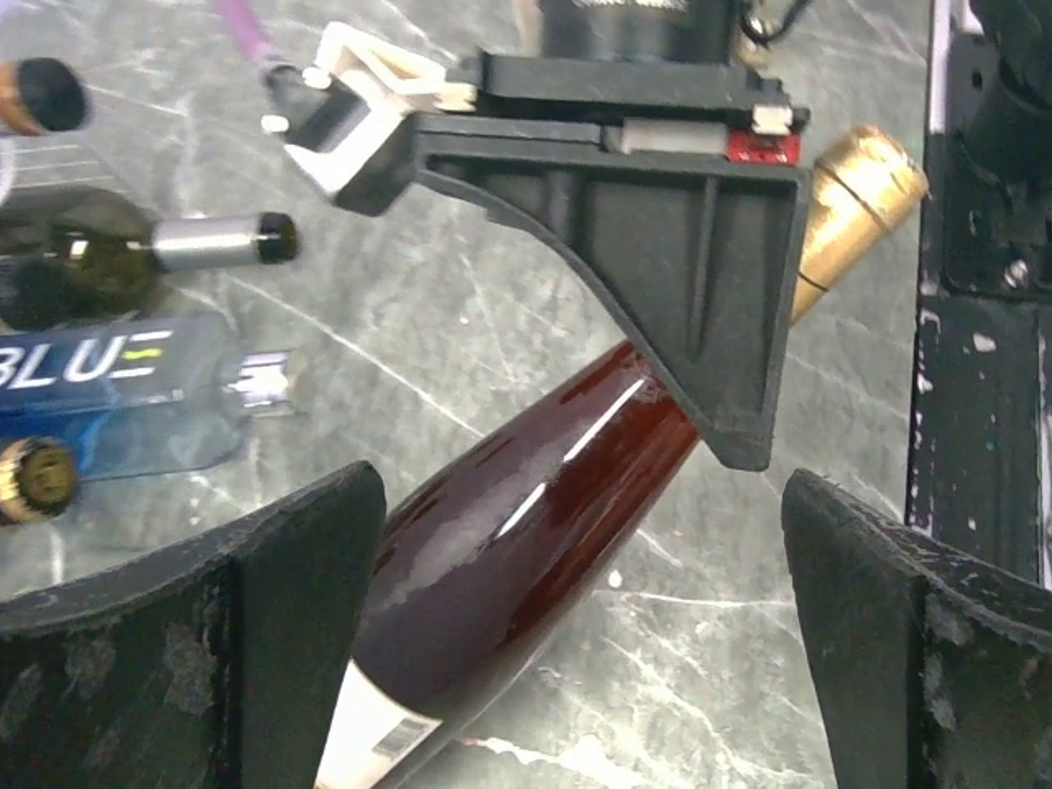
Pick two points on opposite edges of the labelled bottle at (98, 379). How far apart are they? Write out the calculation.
Actual span ≈ 7.5 cm
Edge pixels: (93, 326), (109, 476)
Span in pixels = √((109 - 93)² + (476 - 326)²) = 151 px
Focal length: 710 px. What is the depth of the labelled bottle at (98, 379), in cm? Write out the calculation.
Distance = focal length · actual span / span in pixels = 710 · 7.5 / 151 = 35.3 cm
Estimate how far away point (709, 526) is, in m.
0.353
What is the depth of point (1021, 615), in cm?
7.5
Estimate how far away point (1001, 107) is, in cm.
37.1
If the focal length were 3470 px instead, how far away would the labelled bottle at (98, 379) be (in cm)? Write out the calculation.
Distance = focal length · actual span / span in pixels = 3470 · 7.5 / 151 = 172.4 cm
